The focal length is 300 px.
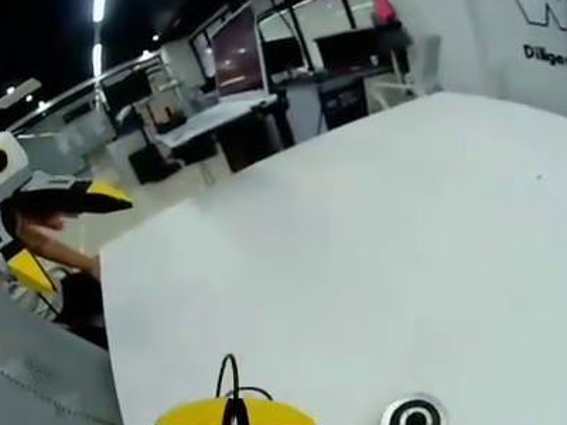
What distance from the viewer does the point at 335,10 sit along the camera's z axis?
10.534 ft

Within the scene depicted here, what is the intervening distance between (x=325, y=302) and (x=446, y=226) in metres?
0.166

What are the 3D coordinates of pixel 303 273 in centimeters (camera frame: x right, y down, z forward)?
(2.0, 5.9, 28.9)

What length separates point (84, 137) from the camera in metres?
4.609

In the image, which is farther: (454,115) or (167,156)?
(167,156)

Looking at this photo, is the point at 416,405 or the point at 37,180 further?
the point at 37,180

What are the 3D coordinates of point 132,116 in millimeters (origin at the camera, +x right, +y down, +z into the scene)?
(-2004, -1386, 3580)

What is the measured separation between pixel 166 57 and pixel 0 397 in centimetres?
598.9

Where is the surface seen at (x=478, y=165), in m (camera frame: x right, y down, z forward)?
(0.314, -0.083, 0.401)

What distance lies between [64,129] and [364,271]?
6.113 meters

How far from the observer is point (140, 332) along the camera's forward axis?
0.856ft

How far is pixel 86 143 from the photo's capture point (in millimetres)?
4647

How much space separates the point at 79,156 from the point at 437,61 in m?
5.629

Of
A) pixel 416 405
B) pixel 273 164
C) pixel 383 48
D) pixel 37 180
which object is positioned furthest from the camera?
pixel 383 48

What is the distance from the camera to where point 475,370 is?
155 millimetres

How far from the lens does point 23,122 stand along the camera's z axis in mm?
3933

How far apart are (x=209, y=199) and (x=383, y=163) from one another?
0.305 m

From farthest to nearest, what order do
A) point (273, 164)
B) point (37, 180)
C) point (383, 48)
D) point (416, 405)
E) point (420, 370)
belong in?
point (383, 48) → point (273, 164) → point (37, 180) → point (420, 370) → point (416, 405)

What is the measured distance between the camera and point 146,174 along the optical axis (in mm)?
3771

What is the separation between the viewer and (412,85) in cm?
171.9

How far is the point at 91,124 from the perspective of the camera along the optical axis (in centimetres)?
463.5

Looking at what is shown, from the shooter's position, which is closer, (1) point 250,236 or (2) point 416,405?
(2) point 416,405

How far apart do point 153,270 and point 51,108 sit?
6.024 metres
